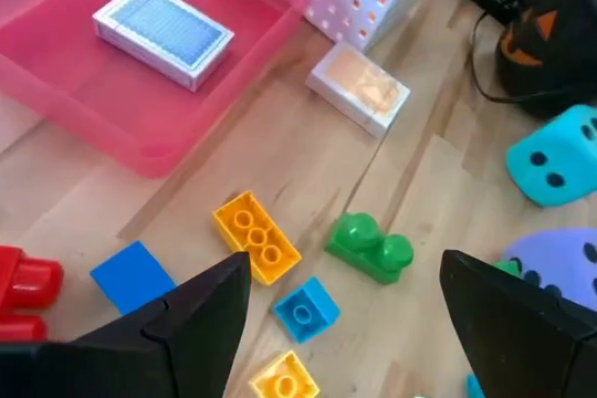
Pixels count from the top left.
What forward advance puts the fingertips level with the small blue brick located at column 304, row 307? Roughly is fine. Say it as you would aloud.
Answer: eleven centimetres
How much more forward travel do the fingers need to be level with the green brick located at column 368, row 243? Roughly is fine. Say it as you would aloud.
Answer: fifteen centimetres
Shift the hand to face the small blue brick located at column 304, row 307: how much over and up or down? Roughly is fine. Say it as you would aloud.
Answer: left by two centimetres, then down by nine centimetres
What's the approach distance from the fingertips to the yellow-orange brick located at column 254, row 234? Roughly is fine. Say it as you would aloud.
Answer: fourteen centimetres
